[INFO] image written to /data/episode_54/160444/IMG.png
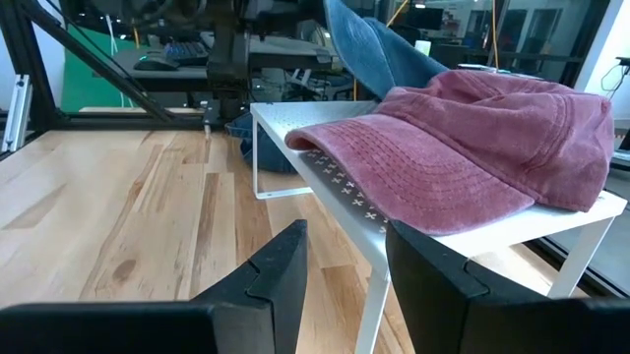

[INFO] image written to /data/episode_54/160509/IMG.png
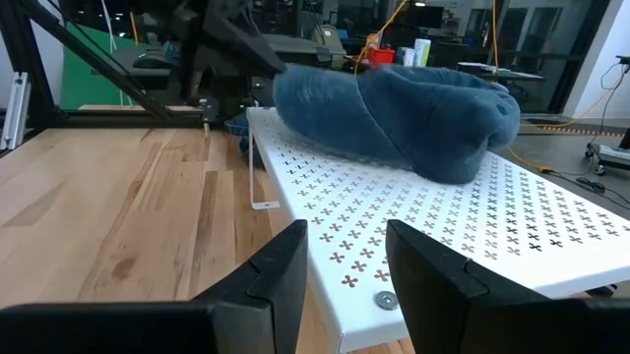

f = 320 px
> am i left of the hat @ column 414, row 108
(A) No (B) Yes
B
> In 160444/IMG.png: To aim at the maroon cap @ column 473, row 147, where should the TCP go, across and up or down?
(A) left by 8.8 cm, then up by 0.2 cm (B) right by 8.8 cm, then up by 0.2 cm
B
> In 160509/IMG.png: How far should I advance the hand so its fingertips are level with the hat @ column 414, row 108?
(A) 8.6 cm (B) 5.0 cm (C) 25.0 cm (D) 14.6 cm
D
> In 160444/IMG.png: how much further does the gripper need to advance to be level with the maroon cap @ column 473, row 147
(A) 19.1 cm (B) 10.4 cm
B
